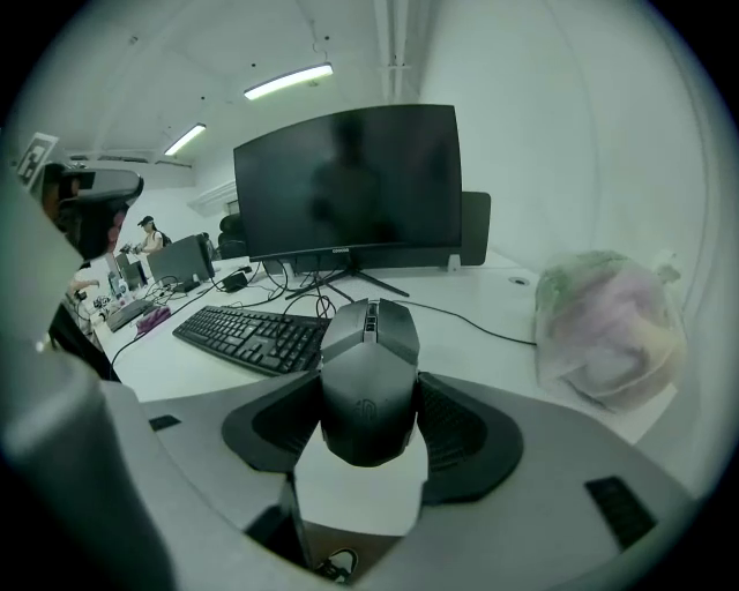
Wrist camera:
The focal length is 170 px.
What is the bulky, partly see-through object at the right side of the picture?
A stuffed plastic bag
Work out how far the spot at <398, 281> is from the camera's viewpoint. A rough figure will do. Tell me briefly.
Looks like 20 in.
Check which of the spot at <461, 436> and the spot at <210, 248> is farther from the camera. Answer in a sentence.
The spot at <210, 248> is farther.
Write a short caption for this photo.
A gripper holds a dark computer mouse above a white office desk with a keyboard and a monitor.
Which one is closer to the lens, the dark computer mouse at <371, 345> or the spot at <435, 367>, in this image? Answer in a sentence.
The dark computer mouse at <371, 345> is nearer.
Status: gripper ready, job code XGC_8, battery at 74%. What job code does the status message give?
The job code is XGC_8.
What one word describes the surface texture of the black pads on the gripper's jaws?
Ribbed
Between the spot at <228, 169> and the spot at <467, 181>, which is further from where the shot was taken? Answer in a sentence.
I'd go with the spot at <228, 169>.
